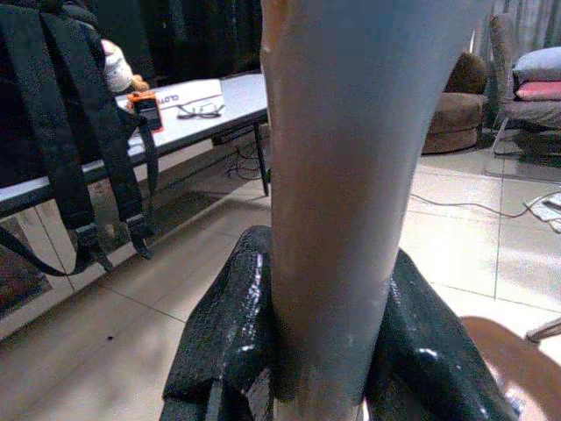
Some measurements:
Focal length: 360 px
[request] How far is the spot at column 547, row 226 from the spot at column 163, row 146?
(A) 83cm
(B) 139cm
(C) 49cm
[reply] B
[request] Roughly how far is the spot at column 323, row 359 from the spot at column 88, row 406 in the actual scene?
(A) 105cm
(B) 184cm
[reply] A
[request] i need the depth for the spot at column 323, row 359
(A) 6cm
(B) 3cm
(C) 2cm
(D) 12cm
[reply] A
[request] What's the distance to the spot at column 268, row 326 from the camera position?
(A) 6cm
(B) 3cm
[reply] A
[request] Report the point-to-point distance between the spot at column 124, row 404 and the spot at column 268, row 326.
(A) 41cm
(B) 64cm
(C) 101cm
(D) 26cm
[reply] C
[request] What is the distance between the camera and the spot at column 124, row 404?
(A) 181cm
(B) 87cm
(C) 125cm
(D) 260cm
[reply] B
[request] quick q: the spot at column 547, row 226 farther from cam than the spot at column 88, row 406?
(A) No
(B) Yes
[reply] B
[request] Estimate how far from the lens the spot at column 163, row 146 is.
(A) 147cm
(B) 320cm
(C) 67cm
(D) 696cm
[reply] C
